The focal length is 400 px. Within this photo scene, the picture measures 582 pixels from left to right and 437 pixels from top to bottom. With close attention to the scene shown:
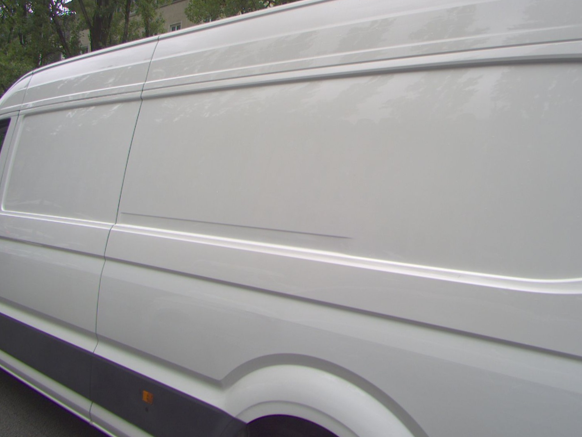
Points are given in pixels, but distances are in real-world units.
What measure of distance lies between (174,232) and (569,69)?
1.72 m

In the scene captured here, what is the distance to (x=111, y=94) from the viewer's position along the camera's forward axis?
2.64m

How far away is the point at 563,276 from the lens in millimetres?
966

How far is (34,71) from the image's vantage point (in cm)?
341

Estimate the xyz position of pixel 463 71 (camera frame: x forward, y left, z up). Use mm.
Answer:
(1090, -474, 387)

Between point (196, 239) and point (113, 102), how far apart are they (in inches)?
49.8

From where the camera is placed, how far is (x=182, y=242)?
1.92 meters

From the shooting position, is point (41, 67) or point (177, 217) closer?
point (177, 217)

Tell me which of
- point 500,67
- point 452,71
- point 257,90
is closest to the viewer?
point 500,67

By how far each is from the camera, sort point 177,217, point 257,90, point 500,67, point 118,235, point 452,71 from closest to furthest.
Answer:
point 500,67, point 452,71, point 257,90, point 177,217, point 118,235

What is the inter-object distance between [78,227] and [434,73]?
87.8 inches

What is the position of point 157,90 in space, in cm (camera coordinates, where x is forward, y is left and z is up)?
(234, 73, 67)

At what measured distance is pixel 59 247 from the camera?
2.60 m

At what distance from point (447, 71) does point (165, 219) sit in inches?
59.9

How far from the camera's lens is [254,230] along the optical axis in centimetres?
156

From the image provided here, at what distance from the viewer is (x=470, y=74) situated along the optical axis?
3.54 feet

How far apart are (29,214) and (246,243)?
1940 mm

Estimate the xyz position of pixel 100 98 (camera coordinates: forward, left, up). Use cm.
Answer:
(269, 119, 72)

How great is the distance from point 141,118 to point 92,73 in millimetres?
701

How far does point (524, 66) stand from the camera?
1.02 meters

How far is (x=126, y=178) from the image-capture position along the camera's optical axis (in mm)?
2337
